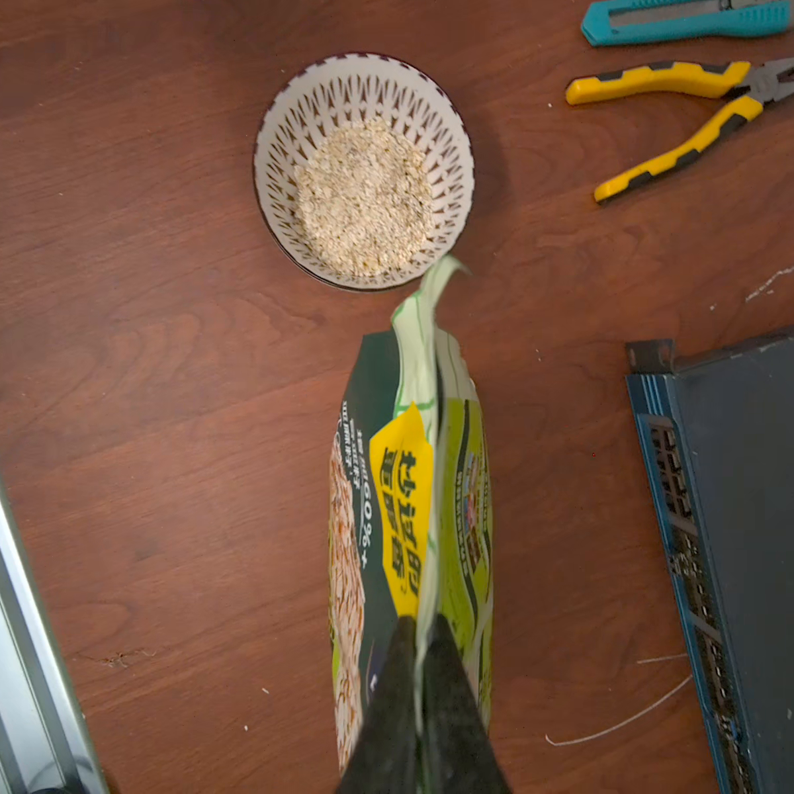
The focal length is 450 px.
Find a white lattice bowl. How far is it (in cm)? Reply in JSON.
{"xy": [352, 87], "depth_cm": 25.2}
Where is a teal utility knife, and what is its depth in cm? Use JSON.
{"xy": [634, 31], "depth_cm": 30.0}
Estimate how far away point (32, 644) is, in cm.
27.1
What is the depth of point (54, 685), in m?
0.273
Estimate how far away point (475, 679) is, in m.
0.100
